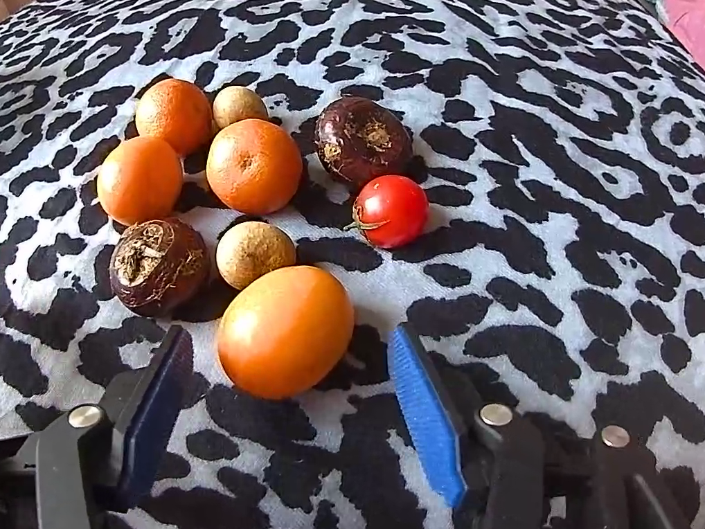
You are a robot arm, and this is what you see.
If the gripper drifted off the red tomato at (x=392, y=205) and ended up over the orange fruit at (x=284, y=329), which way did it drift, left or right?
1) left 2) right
1
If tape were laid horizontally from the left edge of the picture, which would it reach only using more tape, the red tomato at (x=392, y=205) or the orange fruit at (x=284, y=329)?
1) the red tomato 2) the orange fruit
1
